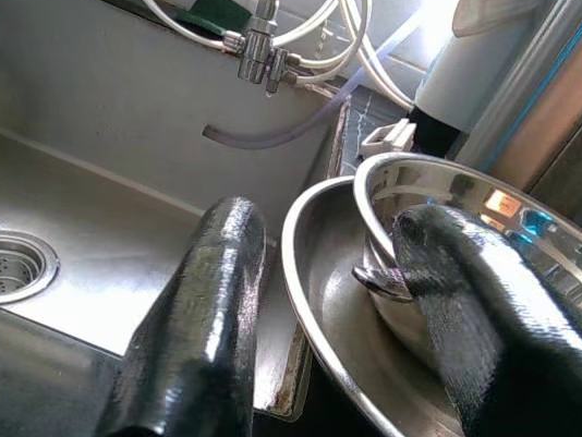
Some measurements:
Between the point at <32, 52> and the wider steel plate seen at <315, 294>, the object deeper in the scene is the point at <32, 52>.
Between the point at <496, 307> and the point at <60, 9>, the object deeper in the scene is the point at <60, 9>.
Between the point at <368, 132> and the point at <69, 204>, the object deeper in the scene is the point at <69, 204>.
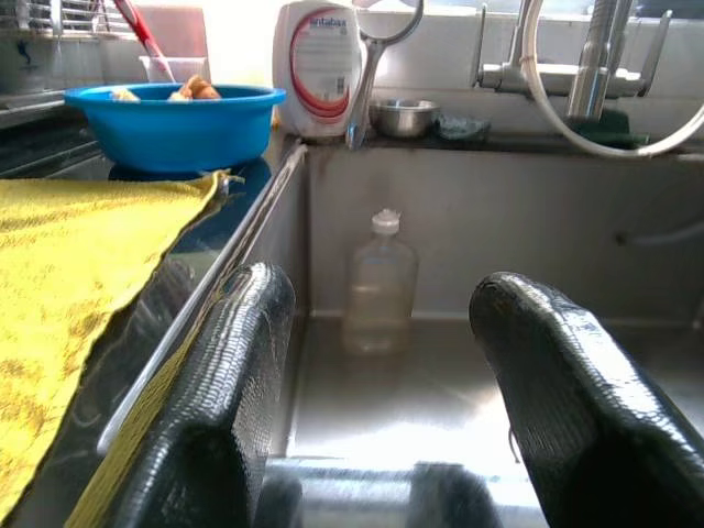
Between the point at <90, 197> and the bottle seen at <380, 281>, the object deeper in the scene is the bottle seen at <380, 281>.
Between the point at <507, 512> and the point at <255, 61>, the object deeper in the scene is the point at <255, 61>.
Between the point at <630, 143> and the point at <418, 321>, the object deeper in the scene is the point at <418, 321>.
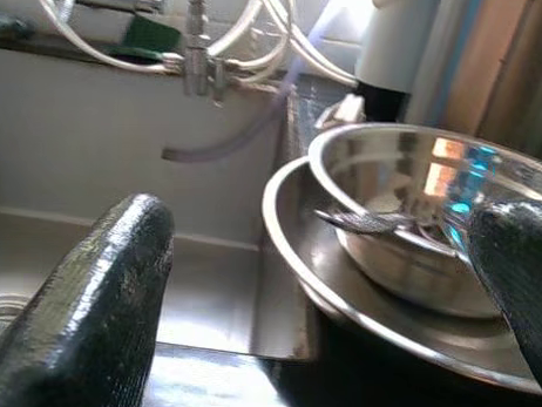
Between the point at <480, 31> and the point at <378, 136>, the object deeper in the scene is the point at <480, 31>.
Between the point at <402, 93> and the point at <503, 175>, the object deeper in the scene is the point at <402, 93>.
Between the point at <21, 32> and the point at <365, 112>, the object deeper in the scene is the point at <21, 32>.
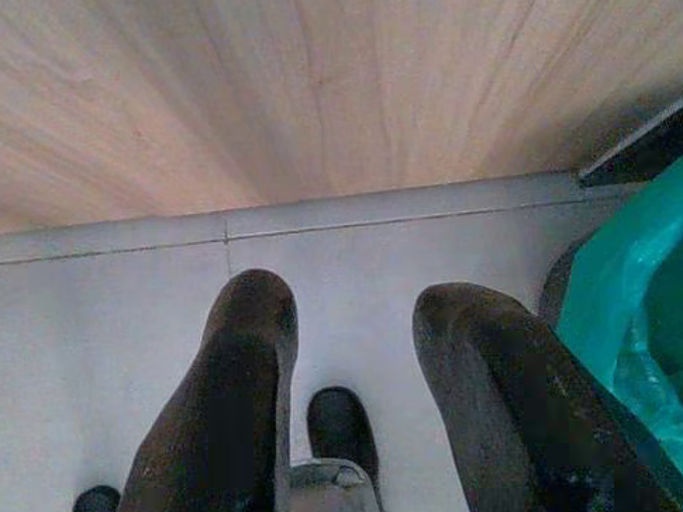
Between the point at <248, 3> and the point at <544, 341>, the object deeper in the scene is the point at <248, 3>.
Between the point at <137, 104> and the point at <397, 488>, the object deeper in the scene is the point at <397, 488>.
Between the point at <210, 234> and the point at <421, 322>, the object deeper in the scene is the point at <210, 234>.
